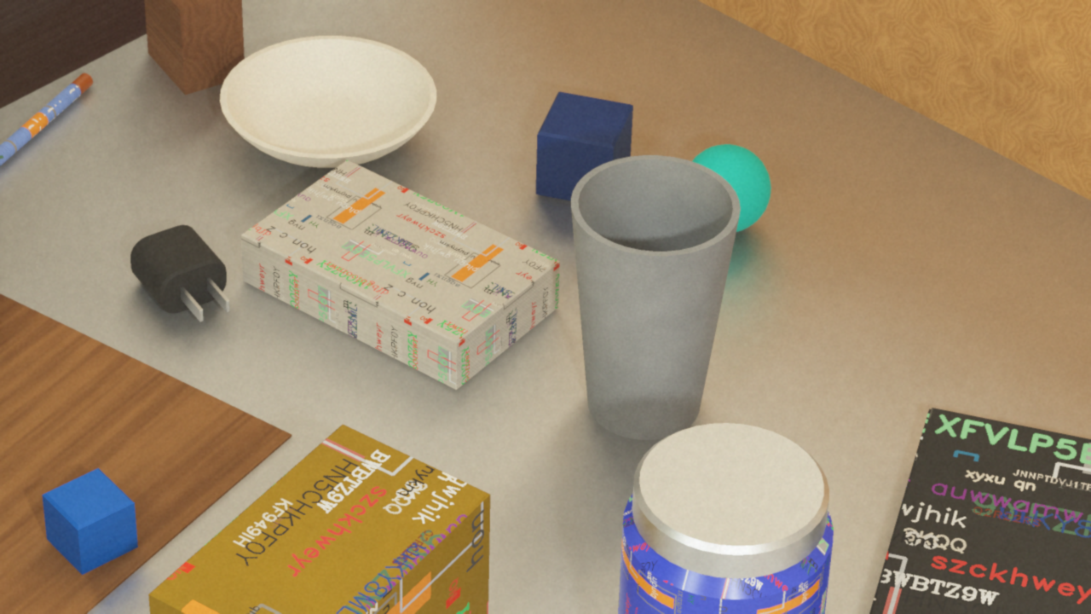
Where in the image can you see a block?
(580, 141)

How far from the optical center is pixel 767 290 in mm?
1338

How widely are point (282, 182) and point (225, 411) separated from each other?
6.47 inches

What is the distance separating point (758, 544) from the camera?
1.026 m

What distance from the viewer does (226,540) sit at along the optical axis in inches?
43.10

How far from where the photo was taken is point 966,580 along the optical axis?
45.73 inches

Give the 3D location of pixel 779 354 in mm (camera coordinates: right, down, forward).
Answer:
(100, 20, 1303)

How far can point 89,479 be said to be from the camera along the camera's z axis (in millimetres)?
1189

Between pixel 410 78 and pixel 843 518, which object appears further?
pixel 410 78

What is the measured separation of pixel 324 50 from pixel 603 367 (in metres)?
0.286

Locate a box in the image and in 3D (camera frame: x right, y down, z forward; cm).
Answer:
(401, 273), at (-6.2, -1.4, 129.8)

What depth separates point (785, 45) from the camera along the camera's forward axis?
1.492 meters

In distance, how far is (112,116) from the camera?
1430 mm

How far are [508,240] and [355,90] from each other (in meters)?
0.163

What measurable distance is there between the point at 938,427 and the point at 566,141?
0.236 m

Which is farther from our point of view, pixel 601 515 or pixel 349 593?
pixel 601 515

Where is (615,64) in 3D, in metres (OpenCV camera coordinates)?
(0.034, -0.118, 1.475)

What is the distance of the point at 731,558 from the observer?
3.365 feet
